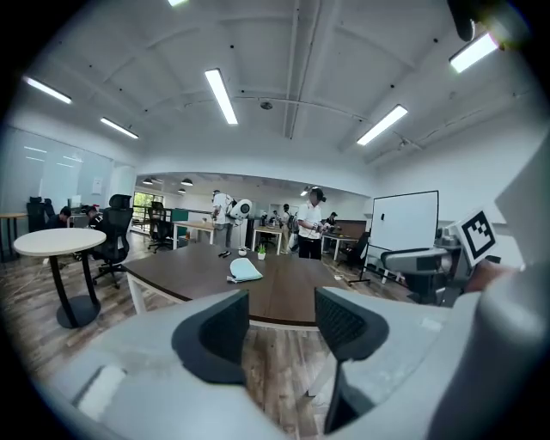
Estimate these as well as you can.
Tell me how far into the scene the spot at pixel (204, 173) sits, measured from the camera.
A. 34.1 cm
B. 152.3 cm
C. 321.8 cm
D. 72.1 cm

C

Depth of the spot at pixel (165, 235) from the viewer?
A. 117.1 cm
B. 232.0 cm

B

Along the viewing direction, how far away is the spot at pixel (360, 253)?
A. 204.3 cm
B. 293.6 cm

B

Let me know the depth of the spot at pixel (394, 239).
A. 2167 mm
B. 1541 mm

B

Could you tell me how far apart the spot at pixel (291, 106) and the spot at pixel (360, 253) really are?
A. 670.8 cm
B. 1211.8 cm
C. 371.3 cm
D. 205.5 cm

C

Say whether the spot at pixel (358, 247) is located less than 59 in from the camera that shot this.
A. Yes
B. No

B

